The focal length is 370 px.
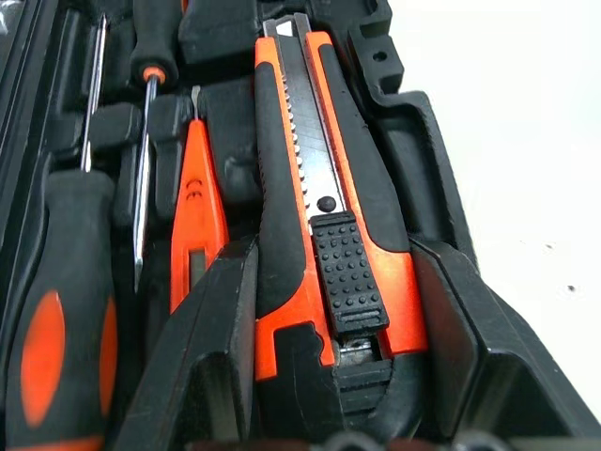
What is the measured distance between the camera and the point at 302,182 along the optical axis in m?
0.118

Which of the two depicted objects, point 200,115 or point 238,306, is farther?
point 200,115

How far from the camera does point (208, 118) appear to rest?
0.459ft

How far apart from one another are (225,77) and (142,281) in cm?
9.7

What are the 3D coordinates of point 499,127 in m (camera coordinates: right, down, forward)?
(0.079, -0.039, 0.149)

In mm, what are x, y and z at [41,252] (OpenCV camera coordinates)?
(-87, 9, 124)

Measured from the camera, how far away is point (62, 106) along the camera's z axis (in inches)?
6.01

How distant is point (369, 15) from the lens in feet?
0.459

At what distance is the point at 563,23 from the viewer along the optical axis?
0.166 meters

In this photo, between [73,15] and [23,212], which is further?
[73,15]

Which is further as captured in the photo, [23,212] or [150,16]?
[150,16]

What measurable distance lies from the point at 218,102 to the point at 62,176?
0.061 m

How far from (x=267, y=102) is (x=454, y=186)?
0.069 metres

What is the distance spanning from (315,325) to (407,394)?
24 mm

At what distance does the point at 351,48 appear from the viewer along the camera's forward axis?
0.136 m

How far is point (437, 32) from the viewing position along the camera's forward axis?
6.93 inches

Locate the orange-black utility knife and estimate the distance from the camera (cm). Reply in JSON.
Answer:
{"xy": [319, 198], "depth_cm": 11.4}

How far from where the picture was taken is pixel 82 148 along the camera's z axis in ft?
0.467
